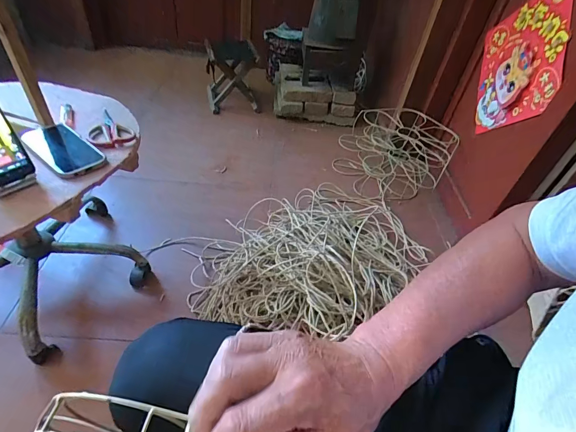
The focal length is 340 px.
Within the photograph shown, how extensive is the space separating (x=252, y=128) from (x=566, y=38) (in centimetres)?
106.9

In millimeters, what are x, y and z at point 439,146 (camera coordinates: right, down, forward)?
(555, -256, 1248)

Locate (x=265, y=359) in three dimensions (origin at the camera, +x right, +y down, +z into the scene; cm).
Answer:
(-1.6, 10.1, 23.9)

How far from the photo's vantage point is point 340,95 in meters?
1.566

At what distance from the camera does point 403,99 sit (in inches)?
56.67

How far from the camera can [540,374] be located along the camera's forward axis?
0.884 ft

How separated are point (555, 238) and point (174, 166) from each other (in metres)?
1.137

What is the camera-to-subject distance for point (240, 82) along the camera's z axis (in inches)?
60.41

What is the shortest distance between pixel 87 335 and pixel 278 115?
3.665 ft

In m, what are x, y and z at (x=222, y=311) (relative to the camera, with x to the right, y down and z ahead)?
(-0.158, 0.230, 0.822)

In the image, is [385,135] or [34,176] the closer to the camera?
[34,176]

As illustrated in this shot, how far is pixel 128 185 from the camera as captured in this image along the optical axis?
1.111m

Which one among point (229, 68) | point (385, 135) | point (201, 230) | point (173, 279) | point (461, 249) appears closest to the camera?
point (461, 249)

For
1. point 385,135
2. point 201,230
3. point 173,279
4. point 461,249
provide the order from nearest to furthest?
1. point 461,249
2. point 173,279
3. point 201,230
4. point 385,135

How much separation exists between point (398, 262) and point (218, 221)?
571mm

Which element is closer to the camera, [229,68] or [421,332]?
[421,332]

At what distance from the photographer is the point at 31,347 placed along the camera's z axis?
2.294 ft

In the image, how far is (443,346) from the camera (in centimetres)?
30.0

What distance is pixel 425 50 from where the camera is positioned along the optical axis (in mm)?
1318

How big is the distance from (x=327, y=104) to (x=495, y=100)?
2.250ft

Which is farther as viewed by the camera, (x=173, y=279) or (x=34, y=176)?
(x=173, y=279)

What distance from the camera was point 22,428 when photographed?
0.657 meters

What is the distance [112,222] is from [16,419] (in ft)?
1.754
